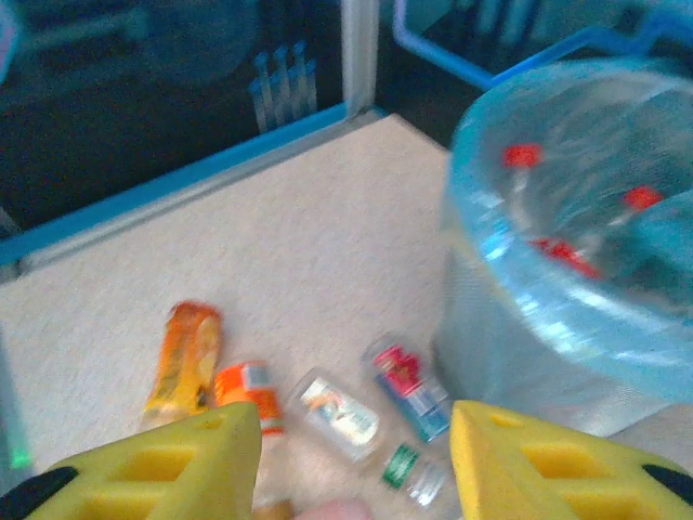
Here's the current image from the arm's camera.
**Question:** Give the depth of the orange bottle at pixel (185, 359) relative to the camera.
**Answer:** 43.6 cm

**Question:** pixel (146, 182) or the red-labelled bottle at pixel (410, 379) nearer to camera
**Answer:** the red-labelled bottle at pixel (410, 379)

**Question:** Pixel (431, 300) — depth?
**Answer:** 55.0 cm

**Question:** If you measured straight from the red-labelled bottle at pixel (410, 379) to the orange bottle at pixel (185, 359) with a ruler, what would you get?
**Answer:** 23.2 cm

